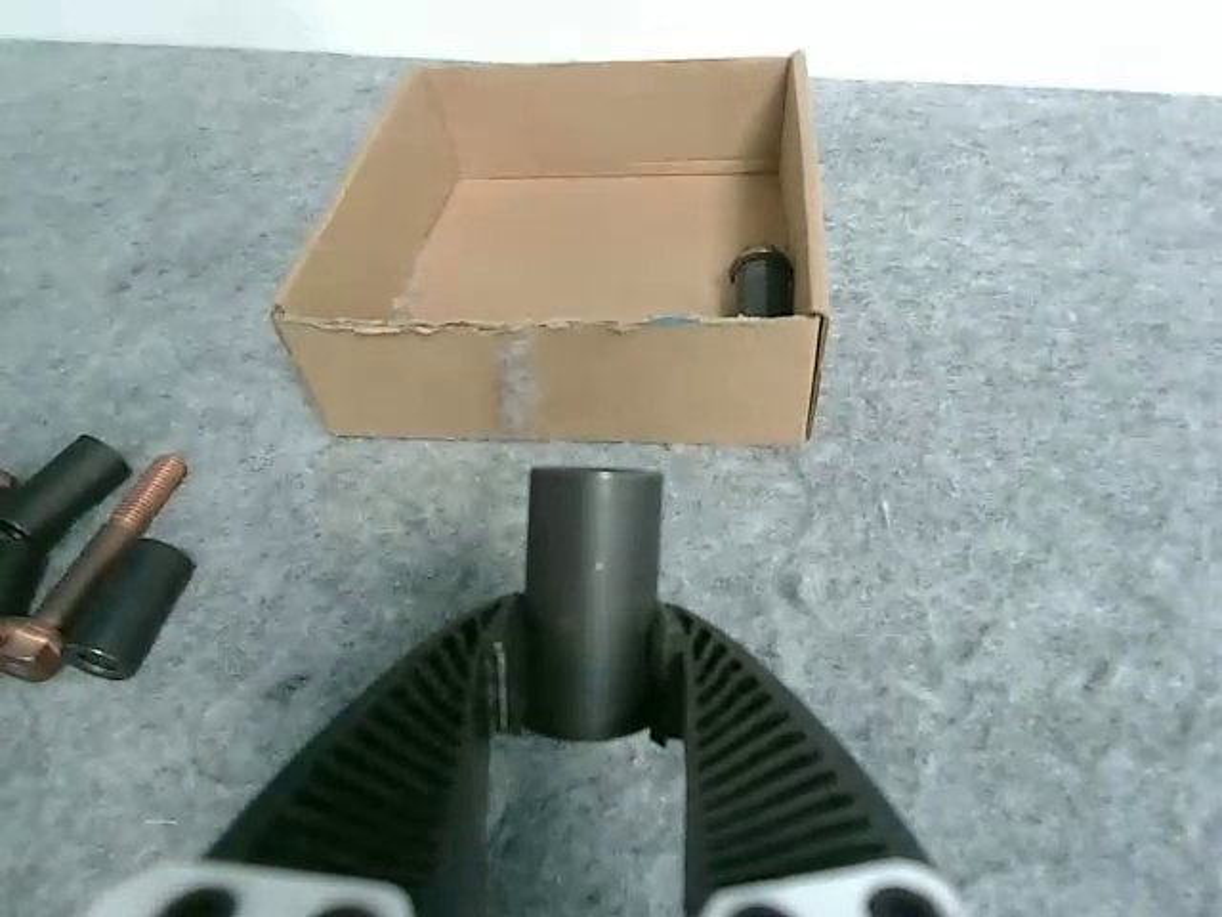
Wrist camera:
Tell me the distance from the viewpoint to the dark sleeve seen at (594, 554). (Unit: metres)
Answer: 0.106 m
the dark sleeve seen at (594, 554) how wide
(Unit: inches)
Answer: 0.7 in
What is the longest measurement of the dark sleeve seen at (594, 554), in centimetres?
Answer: 3.4 cm
